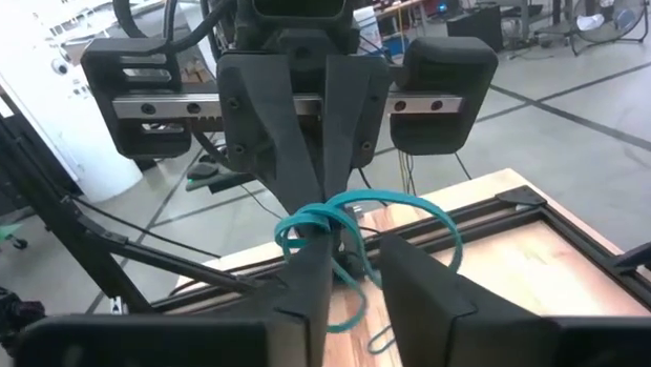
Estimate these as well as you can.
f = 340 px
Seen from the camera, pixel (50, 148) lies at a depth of 11.7 feet.
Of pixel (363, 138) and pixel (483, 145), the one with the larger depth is pixel (483, 145).
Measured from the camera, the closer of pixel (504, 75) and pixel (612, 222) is pixel (612, 222).
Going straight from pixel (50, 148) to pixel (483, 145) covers 13.9 feet.
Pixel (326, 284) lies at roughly 0.3 feet from the camera.
